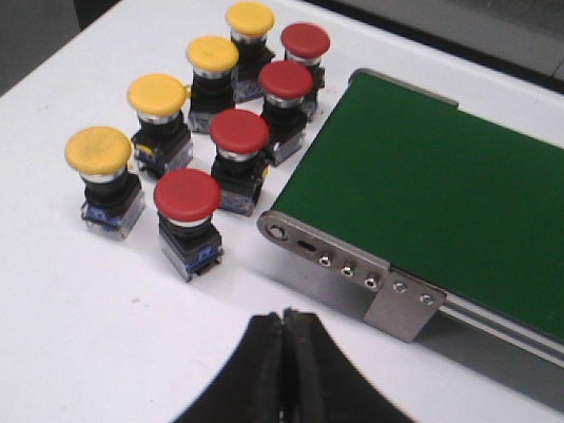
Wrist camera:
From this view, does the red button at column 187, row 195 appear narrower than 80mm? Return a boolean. true
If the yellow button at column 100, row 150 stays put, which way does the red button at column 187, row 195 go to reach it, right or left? left
